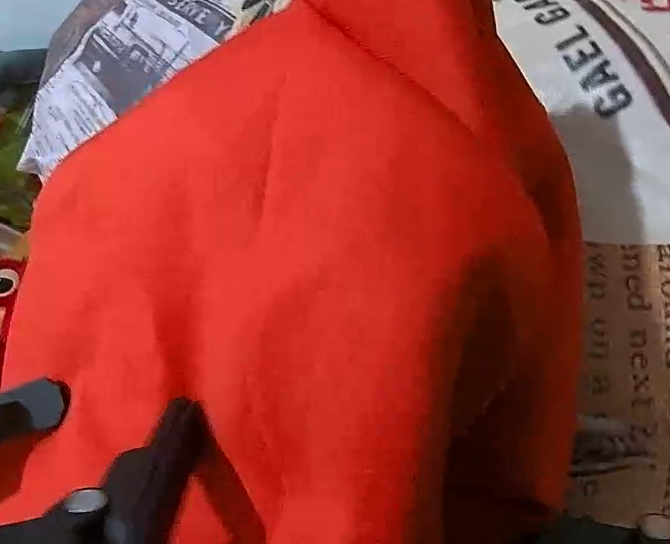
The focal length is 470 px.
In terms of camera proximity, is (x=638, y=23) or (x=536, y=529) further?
(x=638, y=23)

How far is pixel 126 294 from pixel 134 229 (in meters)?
0.019

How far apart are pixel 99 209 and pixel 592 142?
0.155 meters

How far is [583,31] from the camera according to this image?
0.122m

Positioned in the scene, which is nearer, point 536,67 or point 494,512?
point 494,512

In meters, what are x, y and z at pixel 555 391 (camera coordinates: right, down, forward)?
(0.041, 0.021, 0.077)

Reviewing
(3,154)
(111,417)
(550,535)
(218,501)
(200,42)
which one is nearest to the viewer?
(550,535)

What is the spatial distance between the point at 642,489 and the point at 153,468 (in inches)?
4.48

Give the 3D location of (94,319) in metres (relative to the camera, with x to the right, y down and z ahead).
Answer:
(-0.077, 0.015, 0.135)

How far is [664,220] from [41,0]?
1.629m

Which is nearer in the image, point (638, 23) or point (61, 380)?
point (638, 23)

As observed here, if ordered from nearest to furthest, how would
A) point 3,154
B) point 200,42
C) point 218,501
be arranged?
1. point 218,501
2. point 200,42
3. point 3,154

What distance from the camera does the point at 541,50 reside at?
0.425 ft

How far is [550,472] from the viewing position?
0.072 meters

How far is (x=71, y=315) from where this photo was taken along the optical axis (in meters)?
0.143

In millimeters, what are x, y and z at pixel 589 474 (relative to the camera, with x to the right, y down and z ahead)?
(65, 49, 97)

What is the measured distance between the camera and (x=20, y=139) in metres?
1.206

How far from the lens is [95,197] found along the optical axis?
0.456ft

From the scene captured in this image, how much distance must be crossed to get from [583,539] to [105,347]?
0.136 m

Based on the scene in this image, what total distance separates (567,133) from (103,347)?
15.7cm

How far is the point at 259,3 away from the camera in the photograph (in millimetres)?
308

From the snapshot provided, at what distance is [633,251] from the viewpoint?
11.1 cm

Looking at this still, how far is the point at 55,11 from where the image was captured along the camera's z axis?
3.684 feet
